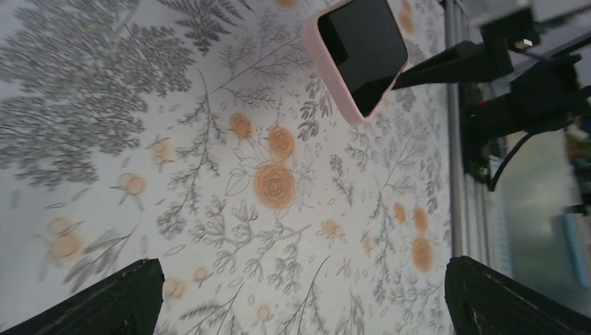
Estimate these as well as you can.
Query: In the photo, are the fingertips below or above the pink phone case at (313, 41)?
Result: below
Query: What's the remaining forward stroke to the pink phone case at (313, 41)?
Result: 12.1 centimetres
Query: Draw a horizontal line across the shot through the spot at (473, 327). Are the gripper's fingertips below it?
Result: no
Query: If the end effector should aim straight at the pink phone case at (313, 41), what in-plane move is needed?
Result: 0.6 centimetres right, then 6.3 centimetres up
